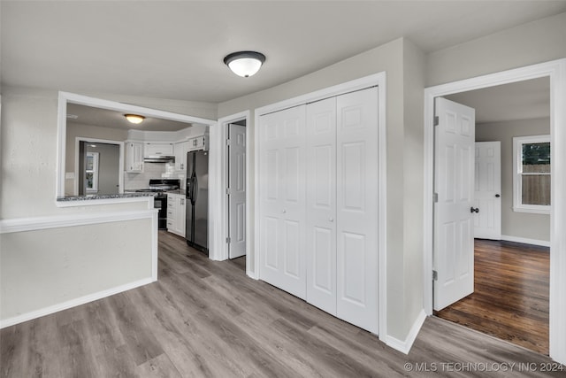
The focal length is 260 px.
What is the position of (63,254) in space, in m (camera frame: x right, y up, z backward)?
(-2.24, -0.67, -2.69)

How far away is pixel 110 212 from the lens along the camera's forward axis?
117 inches

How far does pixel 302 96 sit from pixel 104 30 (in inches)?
67.9

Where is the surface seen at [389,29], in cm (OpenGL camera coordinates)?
(77, 115, -190)

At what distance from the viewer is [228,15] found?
169 cm

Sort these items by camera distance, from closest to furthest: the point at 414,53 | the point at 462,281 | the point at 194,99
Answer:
1. the point at 414,53
2. the point at 462,281
3. the point at 194,99

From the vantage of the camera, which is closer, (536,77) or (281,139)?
(536,77)

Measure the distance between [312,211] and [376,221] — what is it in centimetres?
70

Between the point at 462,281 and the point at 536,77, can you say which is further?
the point at 462,281

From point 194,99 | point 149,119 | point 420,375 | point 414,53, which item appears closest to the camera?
point 420,375

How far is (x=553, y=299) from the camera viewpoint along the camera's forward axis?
184cm

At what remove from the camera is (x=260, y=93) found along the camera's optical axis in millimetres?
3293

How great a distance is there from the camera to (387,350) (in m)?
2.04

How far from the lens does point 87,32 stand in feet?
6.02

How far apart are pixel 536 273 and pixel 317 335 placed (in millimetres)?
3357

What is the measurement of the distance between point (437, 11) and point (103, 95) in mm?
3369

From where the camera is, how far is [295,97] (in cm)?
284

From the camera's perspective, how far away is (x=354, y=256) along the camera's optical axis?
7.83 ft

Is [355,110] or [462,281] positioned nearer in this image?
[355,110]

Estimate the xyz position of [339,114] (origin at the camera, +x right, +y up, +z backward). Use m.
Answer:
(0.52, 0.69, -2.45)

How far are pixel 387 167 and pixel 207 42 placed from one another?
5.65 feet

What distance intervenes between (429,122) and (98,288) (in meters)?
3.78

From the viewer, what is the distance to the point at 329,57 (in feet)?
7.64
